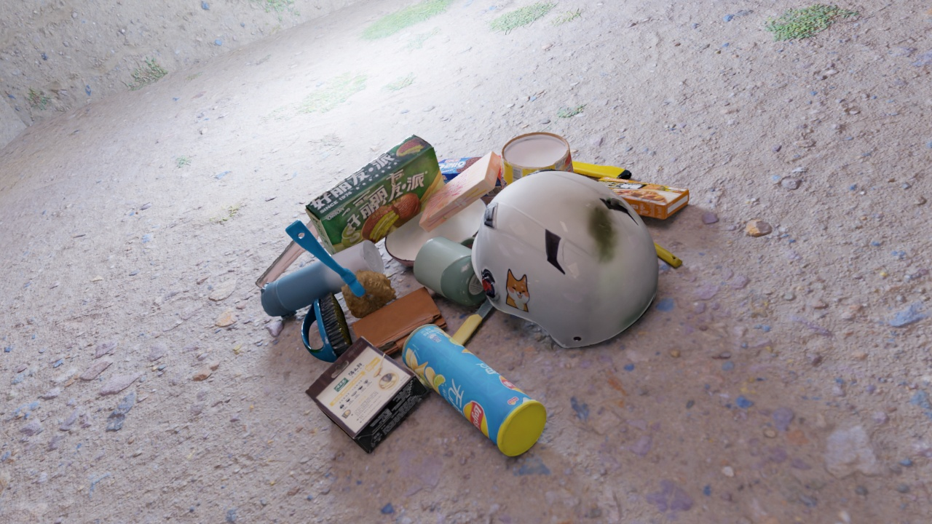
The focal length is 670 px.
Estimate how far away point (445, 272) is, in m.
0.985
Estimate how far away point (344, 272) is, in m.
0.970
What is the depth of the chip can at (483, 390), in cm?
83.5
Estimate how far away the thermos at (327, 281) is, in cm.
112.0
